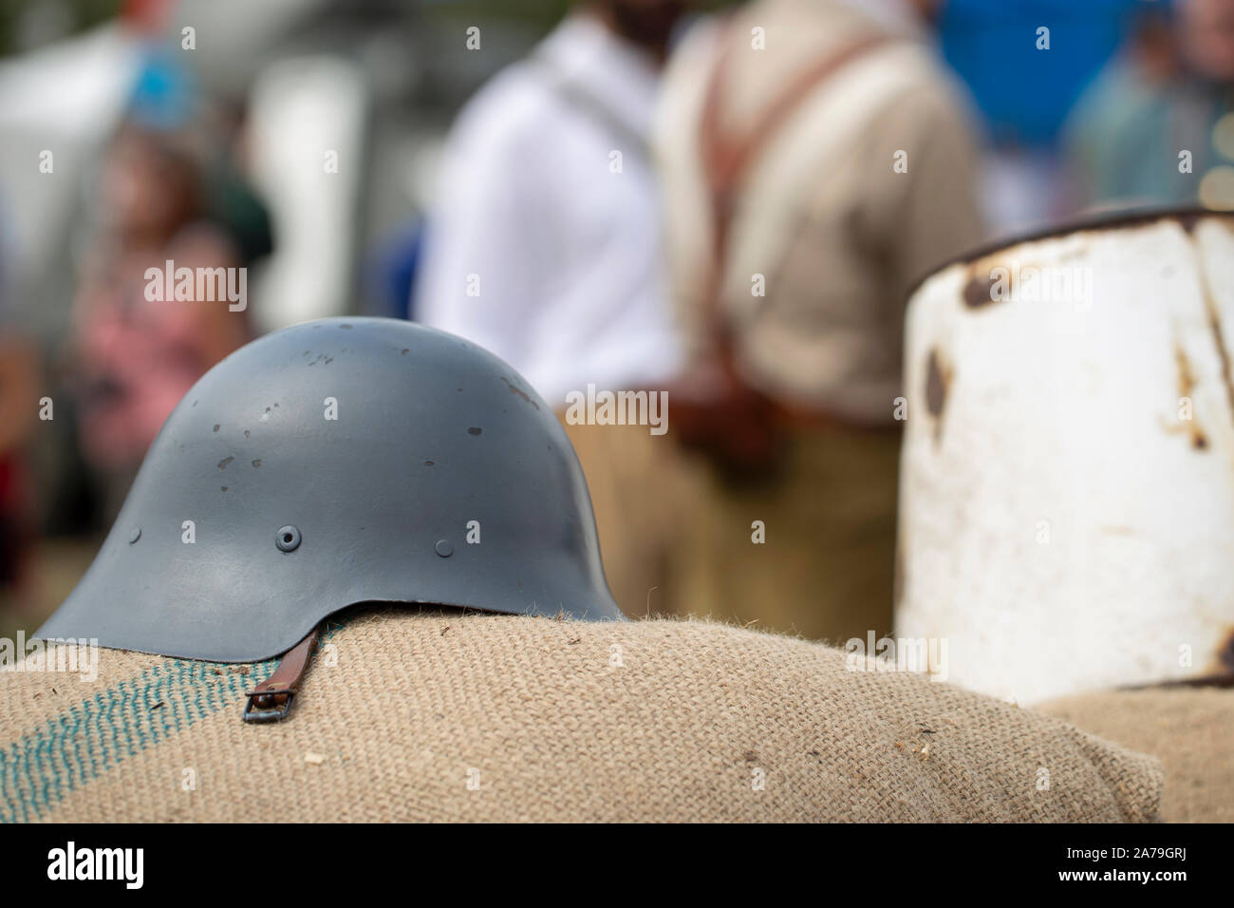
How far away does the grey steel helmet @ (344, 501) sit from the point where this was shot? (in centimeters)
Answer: It's about 97.9cm away.
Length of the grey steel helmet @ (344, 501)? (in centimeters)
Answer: Around 28.5cm long.
